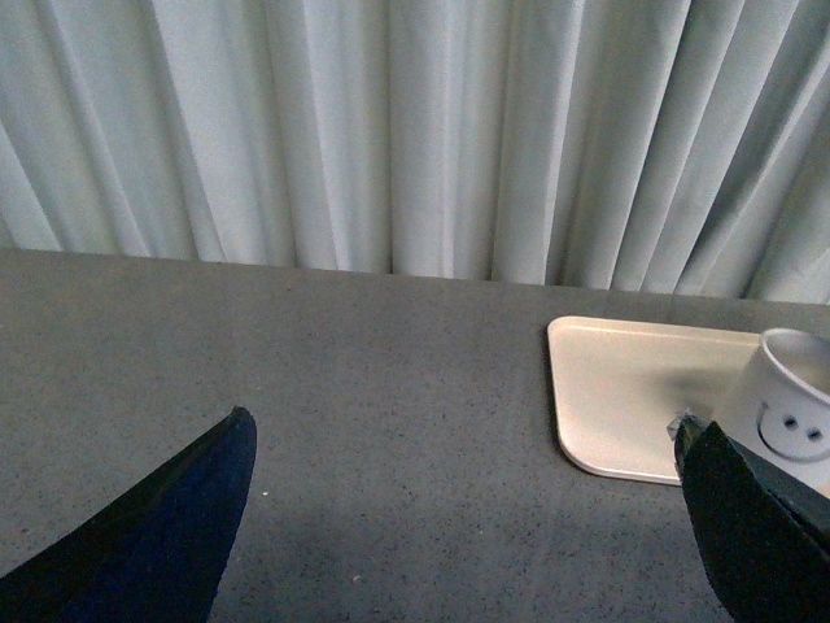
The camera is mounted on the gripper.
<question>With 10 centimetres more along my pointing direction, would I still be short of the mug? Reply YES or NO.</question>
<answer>YES</answer>
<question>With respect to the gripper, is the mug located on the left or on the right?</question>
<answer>right</answer>
